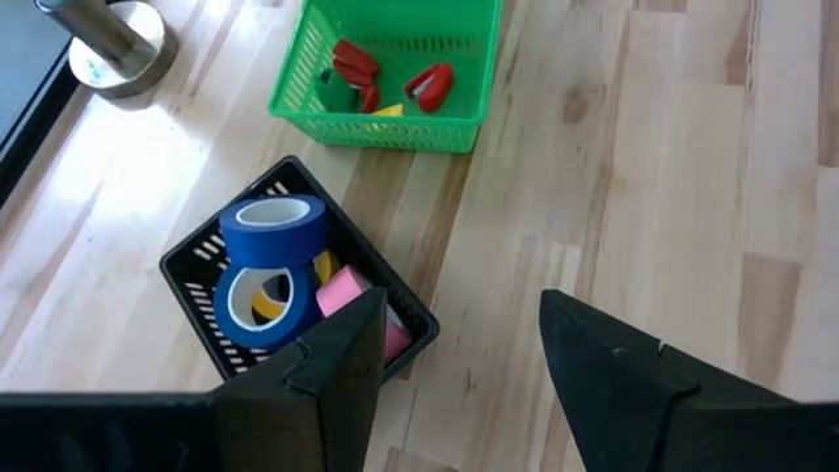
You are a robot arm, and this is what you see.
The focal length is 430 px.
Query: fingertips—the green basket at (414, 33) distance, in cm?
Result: 30.4 centimetres, roughly.
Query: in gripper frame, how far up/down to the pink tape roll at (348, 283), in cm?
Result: Shift 5.2 centimetres down.
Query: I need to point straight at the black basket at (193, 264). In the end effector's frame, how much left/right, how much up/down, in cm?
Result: The sideways and vertical offset from the gripper's axis to the black basket at (193, 264) is 16.6 centimetres to the left and 5.7 centimetres down.
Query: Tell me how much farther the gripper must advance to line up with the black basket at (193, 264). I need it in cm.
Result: 16.5 centimetres or so.
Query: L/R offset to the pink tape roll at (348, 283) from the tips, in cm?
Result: Roughly 5.3 centimetres to the left.
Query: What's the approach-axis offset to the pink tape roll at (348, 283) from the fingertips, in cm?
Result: 12.4 centimetres from the fingertips.
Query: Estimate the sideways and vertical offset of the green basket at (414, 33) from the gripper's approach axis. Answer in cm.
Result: The gripper should go 1.8 centimetres to the left and 9.6 centimetres up.
